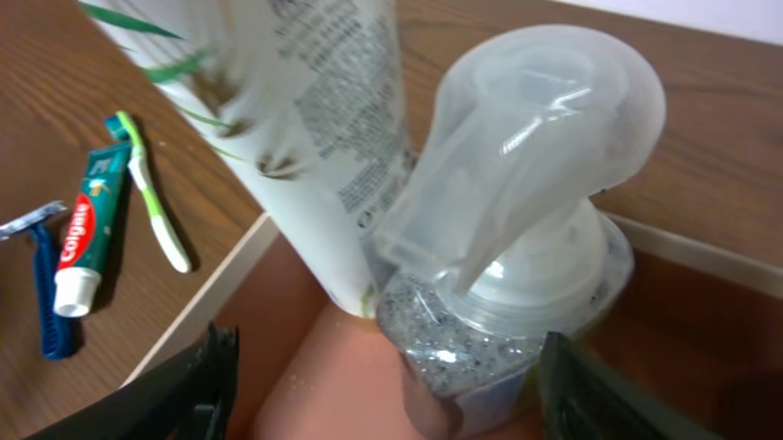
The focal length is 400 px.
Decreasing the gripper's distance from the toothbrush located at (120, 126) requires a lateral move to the left.
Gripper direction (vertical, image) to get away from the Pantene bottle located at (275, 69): down.
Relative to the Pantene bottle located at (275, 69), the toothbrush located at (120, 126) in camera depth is farther.
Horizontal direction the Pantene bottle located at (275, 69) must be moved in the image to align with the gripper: right.
